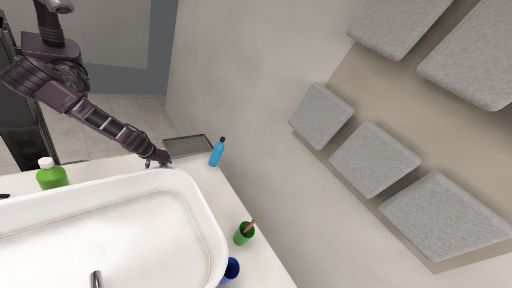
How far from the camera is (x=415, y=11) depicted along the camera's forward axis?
579 mm

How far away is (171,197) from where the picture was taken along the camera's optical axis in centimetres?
85.1

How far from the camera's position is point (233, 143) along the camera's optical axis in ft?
5.047

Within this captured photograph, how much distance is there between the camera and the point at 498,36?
47.8 cm

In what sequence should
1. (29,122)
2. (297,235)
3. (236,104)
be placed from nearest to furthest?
1. (29,122)
2. (297,235)
3. (236,104)

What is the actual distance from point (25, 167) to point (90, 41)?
8.415ft

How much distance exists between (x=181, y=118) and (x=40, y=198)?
1762 millimetres

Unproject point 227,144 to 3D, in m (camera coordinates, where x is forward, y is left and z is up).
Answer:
(1.604, 0.253, -0.004)

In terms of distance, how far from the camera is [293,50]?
1002mm

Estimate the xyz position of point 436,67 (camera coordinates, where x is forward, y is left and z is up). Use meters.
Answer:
(0.566, -0.565, 0.240)

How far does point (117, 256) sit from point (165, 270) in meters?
0.169

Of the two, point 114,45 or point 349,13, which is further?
point 114,45

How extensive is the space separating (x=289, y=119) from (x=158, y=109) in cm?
223.9

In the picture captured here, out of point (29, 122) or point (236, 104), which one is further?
point (236, 104)

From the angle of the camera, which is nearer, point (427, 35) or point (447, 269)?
point (427, 35)

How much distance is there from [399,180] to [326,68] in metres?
0.598

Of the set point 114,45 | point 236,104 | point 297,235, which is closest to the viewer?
point 297,235

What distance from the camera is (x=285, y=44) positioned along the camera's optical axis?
3.383 feet

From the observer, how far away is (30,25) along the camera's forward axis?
2.119 meters

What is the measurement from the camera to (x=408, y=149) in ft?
2.210

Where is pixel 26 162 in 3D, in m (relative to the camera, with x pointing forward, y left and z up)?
(0.848, 1.076, -0.087)

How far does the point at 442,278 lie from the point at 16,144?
72.12 inches

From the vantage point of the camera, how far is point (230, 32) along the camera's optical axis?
134.0 centimetres
